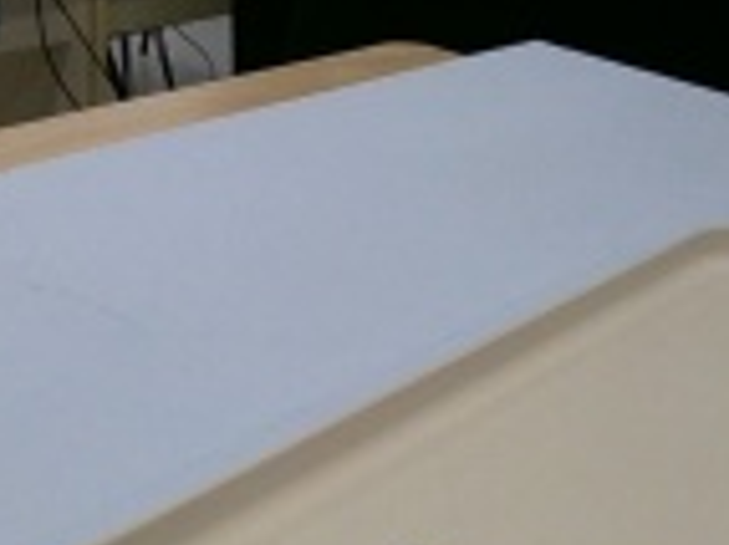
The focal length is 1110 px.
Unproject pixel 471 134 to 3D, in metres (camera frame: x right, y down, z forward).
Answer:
(0.049, -0.066, 0.554)

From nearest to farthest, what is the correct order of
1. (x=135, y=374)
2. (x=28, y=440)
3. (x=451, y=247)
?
(x=28, y=440), (x=135, y=374), (x=451, y=247)

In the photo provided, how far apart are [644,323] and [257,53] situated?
128.6 centimetres

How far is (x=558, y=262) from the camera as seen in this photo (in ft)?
1.413

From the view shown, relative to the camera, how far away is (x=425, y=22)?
1437 mm

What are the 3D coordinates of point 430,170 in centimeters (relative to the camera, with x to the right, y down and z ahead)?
(2.7, -4.5, 50.6)

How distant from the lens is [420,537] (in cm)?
27.2

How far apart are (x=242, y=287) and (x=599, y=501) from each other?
0.147 meters

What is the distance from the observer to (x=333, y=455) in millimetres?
291

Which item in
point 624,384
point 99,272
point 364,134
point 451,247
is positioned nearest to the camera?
point 624,384

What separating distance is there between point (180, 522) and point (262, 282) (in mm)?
146

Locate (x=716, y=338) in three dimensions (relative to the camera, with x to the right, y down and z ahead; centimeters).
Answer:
(11.5, 2.3, 38.7)

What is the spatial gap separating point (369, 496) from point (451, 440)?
0.121ft

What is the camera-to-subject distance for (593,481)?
30.4cm

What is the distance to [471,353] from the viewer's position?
33.6 cm

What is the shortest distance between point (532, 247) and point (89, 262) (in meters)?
0.170

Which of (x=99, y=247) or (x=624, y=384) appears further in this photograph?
(x=99, y=247)

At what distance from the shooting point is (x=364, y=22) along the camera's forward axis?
1.521m

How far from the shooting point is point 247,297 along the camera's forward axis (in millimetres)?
378

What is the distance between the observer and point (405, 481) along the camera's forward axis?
292 mm

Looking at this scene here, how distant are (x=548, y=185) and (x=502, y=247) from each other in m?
0.076

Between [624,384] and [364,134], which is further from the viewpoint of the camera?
[364,134]

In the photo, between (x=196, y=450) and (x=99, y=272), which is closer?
(x=196, y=450)
